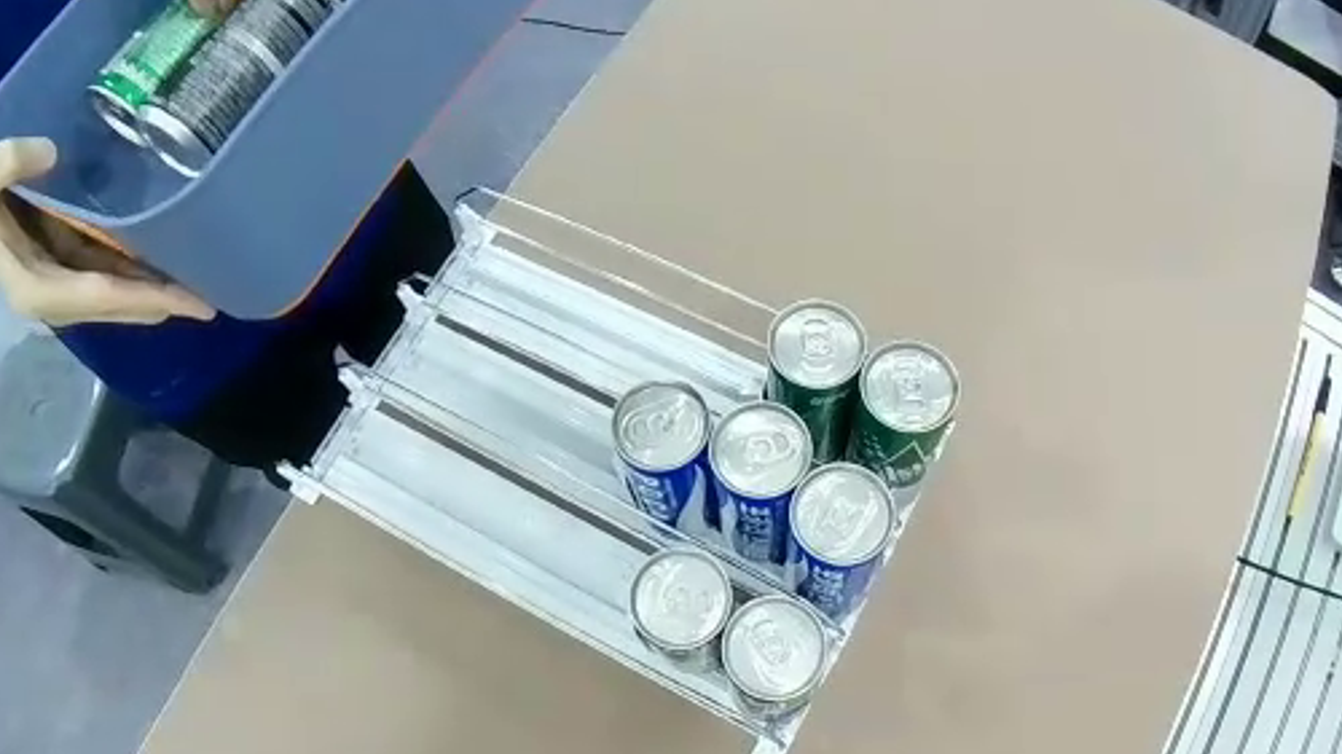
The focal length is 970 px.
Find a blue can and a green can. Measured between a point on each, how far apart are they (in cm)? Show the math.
Blue can: at (760, 449), depth ≈ 47.5 cm
Green can: at (908, 382), depth ≈ 47.4 cm
Difference across the image ≈ 8.5 cm
Depth difference = 47.5 − 47.4 = 0.1 cm
Total distance = √(difference across the image² + depth difference²) = √(8.5² + 0.1²) = 8.5 cm
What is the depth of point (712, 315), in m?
0.656
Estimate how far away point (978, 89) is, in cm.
68.6
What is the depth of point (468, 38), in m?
0.430
